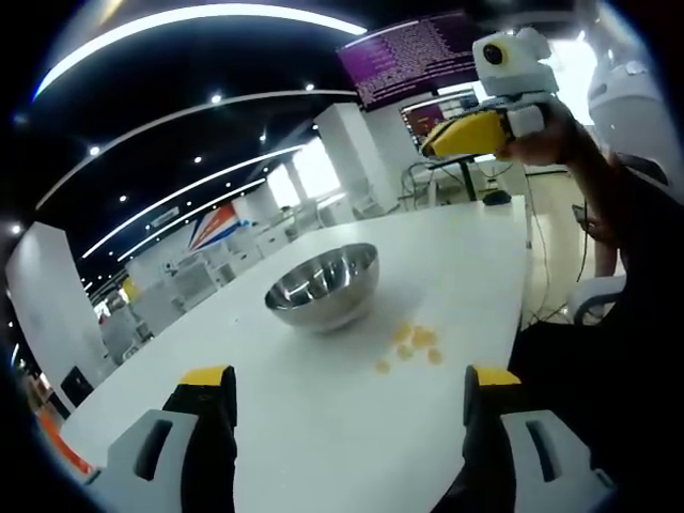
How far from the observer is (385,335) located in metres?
0.301

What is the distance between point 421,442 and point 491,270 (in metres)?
0.282

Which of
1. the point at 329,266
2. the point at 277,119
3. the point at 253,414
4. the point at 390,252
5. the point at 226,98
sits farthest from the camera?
the point at 277,119

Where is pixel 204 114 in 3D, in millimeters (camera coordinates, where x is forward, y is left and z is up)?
(2302, 2127, 2144)

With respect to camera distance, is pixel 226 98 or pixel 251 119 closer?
pixel 226 98

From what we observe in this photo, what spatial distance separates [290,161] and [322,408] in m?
5.821

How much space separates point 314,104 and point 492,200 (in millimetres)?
4285

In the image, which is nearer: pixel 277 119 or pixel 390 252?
pixel 390 252

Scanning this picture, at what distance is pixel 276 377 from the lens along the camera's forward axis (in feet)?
0.968

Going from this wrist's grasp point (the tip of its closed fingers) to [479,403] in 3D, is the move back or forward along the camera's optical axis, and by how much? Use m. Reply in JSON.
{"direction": "back", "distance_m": 0.057}

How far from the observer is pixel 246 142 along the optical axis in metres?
3.853

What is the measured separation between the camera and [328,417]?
20.5 cm

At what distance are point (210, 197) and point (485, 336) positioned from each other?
6.751 metres

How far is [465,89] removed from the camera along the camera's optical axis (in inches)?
25.61

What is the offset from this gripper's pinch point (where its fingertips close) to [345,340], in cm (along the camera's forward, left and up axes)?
(20.1, 0.3, -6.8)

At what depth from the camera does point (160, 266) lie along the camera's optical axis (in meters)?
5.655

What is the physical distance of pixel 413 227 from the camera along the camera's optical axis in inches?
26.81

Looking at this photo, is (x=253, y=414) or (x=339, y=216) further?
(x=339, y=216)

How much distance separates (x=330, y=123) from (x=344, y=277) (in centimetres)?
442.4

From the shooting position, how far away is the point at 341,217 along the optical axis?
3243 millimetres

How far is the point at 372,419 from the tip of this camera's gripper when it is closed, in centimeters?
12.7

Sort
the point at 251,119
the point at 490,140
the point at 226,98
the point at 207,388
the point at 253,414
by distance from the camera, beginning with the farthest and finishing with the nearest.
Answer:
the point at 251,119 > the point at 226,98 > the point at 253,414 > the point at 490,140 > the point at 207,388

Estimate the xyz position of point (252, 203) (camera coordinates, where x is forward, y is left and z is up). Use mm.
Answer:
(5876, 2738, 1621)

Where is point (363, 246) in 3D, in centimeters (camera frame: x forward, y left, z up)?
(40.5, -2.6, 2.6)

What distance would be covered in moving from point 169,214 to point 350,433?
6799 millimetres

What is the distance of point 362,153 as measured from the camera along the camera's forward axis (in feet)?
12.903

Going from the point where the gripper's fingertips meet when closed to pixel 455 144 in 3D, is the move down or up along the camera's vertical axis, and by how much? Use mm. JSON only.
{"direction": "up", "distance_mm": 124}
